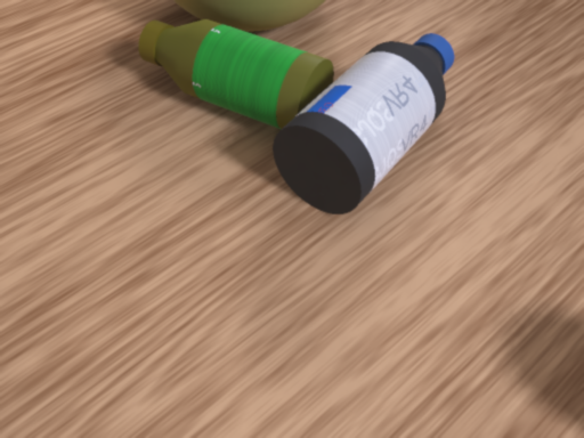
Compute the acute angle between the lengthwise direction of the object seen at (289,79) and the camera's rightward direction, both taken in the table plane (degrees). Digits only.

29

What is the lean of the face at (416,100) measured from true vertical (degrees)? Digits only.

37

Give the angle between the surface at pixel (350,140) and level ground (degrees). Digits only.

32

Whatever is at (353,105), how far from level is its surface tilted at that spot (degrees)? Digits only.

6

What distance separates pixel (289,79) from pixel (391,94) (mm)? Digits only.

68

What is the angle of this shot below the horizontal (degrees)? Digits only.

49

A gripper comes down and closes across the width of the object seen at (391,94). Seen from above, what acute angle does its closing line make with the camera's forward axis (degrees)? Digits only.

54

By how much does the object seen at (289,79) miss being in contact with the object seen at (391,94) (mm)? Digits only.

6

